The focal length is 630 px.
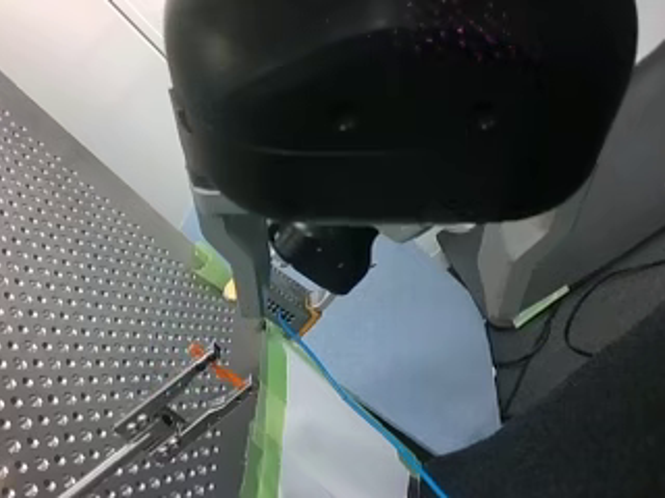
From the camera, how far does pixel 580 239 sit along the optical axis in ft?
4.039

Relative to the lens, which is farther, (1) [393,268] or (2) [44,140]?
(1) [393,268]

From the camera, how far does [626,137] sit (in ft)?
4.049

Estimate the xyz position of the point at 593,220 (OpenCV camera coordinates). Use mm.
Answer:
(504, -54, 1228)

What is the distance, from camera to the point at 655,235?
117.2cm

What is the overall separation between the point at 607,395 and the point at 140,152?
87.1cm

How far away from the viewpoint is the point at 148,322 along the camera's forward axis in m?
0.566

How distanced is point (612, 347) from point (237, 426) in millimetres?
542

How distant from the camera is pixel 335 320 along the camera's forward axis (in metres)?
0.940

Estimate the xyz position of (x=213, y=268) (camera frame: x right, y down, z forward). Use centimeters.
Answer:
(-13.9, 2.3, 73.2)

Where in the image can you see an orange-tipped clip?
[221,372]

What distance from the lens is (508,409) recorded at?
112.4 cm

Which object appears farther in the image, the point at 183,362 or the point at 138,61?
the point at 138,61

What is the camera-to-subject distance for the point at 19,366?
417mm

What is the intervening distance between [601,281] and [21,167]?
1007 millimetres

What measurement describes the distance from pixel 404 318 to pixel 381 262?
120mm

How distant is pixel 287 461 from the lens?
0.607 metres

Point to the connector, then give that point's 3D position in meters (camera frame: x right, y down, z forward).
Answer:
(294, 306), at (-0.027, 0.040, 0.442)
